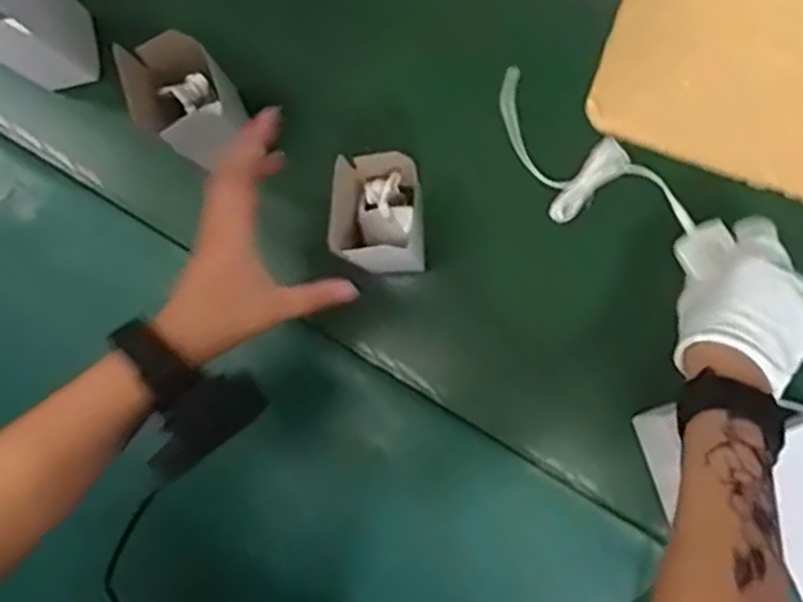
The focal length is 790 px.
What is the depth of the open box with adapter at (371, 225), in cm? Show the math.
Endpoints: (376, 152), (376, 274)
Actual span: about 9.1 cm
Span in pixels = 274 - 152 = 122 px
Distance from the camera = focal length * actual span / span in pixels = 790 * 9.1 / 122 = 58.9 cm
